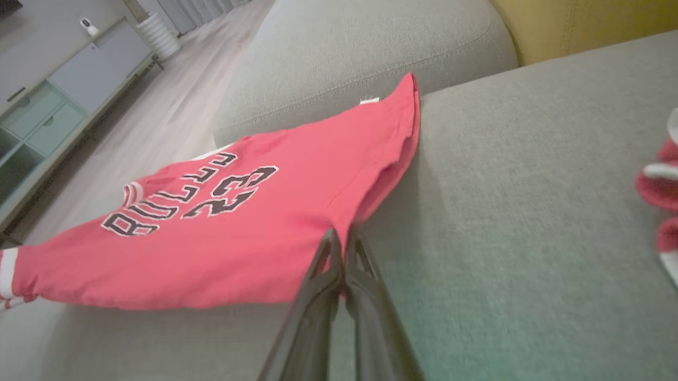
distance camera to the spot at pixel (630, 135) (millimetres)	177
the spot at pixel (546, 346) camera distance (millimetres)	122
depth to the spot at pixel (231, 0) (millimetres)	3267
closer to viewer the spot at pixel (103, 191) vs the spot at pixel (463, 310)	spot at pixel (463, 310)
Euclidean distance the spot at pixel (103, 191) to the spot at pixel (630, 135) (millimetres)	1942
